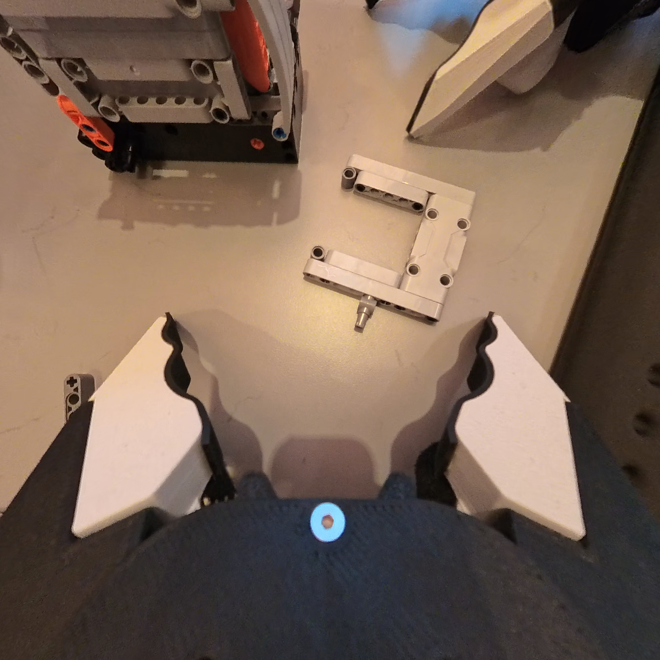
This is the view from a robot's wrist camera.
Give me the range from the camera to the model at (171, 82). [mm] Digits only. 111
Distance of the small dark beam at (75, 394) from the lens? [mm] Digits only. 128
Can you tell how far the short pin at (365, 313) is from the camera? [mm] Digits only. 137
Give the depth of the spot at pixel (83, 256) relative to the camera. [mm] Digits only. 147
Is the spot at pixel (268, 462) farther from the camera than the spot at pixel (373, 23)? Yes or no? No.
